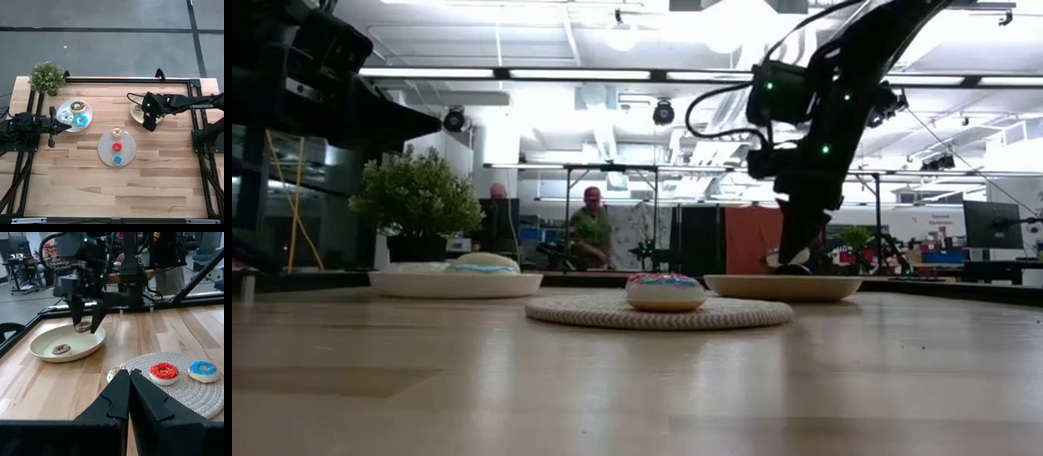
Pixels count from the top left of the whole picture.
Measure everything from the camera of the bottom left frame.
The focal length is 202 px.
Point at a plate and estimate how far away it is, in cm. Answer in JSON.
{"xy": [46, 349], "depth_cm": 55.0}
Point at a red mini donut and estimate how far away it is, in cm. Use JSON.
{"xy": [165, 372], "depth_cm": 36.3}
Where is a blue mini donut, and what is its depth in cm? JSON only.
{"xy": [203, 370], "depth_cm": 35.1}
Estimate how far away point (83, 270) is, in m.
0.429
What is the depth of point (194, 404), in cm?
31.7
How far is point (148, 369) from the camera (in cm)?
40.7
